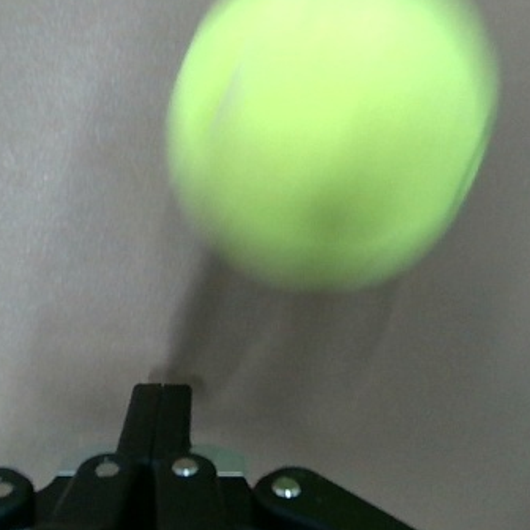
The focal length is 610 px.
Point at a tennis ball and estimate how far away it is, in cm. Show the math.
Pixel: (332, 103)
Endpoints: (188, 53), (474, 175)
Size in the image = √((474 − 188)² + (175 − 53)²) = 311 px
Real size ≈ 8.0 cm
Depth = focal length × real size / size in the image = 610 × 8.0 / 311 = 15.7 cm
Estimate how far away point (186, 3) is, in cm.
15.6
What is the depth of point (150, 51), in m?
0.157
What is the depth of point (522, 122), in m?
0.156
